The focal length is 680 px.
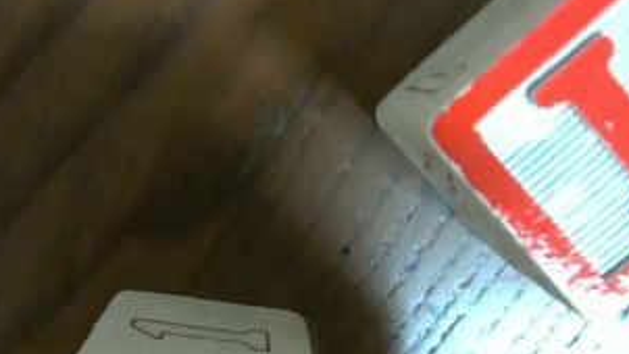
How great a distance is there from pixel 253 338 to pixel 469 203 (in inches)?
1.30

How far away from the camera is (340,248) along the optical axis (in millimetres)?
104

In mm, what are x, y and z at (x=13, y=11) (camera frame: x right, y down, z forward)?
(-44, -24, 94)

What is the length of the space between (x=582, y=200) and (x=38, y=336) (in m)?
0.079

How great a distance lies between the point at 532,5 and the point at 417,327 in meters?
0.051

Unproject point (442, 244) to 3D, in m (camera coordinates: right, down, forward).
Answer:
(0.019, 0.010, 0.105)

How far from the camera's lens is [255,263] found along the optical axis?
10.3cm

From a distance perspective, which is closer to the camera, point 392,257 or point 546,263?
point 546,263

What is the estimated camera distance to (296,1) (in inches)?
3.86

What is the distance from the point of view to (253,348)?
0.087 metres

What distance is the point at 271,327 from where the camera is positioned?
3.74 inches

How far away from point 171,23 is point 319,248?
0.040 m

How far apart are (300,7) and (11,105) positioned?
4.5cm

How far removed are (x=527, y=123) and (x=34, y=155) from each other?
0.224ft

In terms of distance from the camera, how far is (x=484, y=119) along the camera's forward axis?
7.2cm

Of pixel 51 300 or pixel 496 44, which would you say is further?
pixel 51 300

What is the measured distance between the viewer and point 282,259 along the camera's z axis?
4.06 inches

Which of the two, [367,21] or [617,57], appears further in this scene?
[367,21]

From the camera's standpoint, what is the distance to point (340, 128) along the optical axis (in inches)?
3.98

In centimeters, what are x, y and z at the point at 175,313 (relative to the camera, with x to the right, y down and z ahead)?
(-2.0, 1.9, 9.4)

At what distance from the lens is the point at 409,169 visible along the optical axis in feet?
0.339
